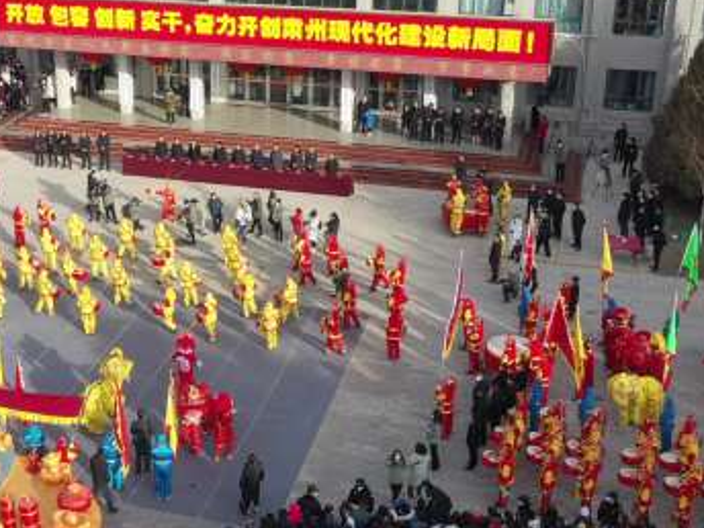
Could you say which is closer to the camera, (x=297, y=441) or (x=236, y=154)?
(x=297, y=441)

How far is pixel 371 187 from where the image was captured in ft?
124

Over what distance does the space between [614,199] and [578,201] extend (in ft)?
4.46

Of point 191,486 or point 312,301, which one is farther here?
point 312,301

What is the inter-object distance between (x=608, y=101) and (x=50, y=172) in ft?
65.3

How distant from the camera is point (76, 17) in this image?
41.5m

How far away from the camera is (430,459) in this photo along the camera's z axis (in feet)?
74.9

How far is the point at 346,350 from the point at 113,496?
744 cm

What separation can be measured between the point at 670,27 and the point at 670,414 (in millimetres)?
21456

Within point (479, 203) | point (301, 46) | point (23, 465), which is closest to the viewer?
point (23, 465)

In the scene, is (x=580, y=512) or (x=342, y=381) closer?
(x=580, y=512)

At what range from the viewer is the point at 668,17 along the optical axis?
133ft

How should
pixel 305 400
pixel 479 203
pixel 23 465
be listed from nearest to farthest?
1. pixel 23 465
2. pixel 305 400
3. pixel 479 203

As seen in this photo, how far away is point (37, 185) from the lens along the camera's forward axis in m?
37.0

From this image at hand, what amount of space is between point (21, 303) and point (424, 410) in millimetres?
10848

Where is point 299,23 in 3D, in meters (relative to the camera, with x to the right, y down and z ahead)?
(-1.81, -8.34, 39.96)

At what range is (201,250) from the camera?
3230 cm

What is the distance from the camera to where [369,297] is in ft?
97.2

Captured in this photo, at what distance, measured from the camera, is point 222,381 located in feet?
83.8

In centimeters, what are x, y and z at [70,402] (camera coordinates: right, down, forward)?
(-565, 278, 2288)

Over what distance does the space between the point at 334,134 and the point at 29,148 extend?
1102 cm

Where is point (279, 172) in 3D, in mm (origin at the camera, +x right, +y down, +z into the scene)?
(-2306, -2888, 36586)

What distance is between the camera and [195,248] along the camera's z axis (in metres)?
32.4
